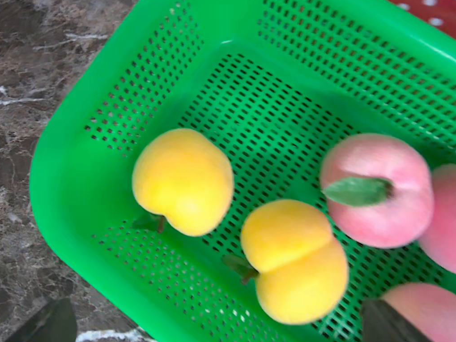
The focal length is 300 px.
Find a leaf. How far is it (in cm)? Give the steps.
Pixel: (351, 191)
Edge pixels: (323, 191), (391, 191)
Apparent span = 391 − 323 = 68 px
Actual span ≈ 4.8 cm
Depth = focal length × actual span / apparent span = 300 × 4.8 / 68 = 21.2 cm
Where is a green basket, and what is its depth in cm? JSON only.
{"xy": [256, 51], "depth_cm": 31.0}
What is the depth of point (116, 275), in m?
0.193
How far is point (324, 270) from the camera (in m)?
0.203
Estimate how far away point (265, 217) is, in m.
0.219
